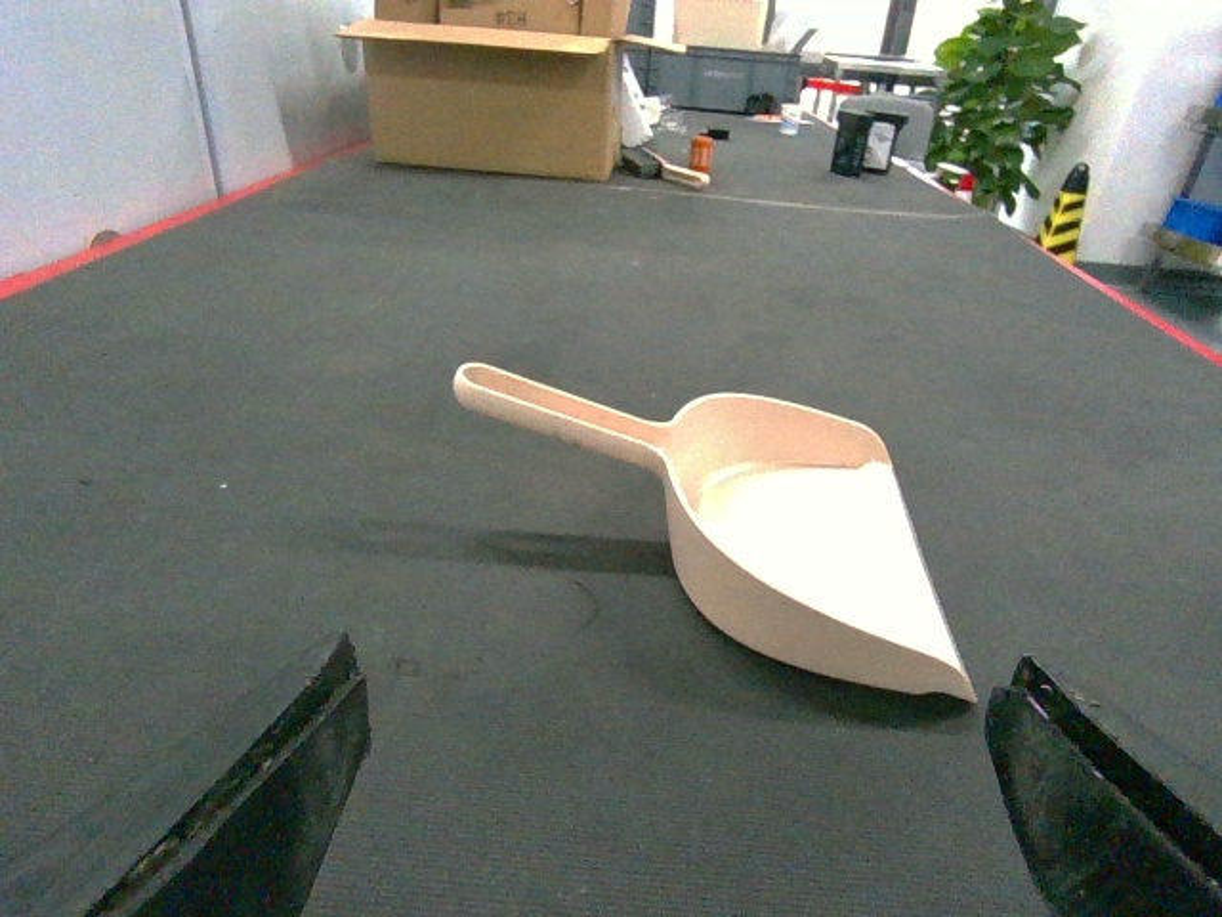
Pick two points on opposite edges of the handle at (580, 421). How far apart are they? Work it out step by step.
Actual size ≈ 12.2 cm
Edge pixels: (455, 380), (664, 449)
Apparent size = √((664 - 455)² + (449 - 380)²) = 220 px
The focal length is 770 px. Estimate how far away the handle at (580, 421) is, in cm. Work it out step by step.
Depth = focal length × actual size / apparent size = 770 × 12.2 / 220 = 42.7 cm
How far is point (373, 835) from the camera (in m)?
0.294
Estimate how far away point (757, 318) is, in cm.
86.9
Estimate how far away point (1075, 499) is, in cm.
52.7
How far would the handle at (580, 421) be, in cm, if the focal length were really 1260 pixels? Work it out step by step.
Depth = focal length × actual size / apparent size = 1260 × 12.2 / 220 = 69.9 cm
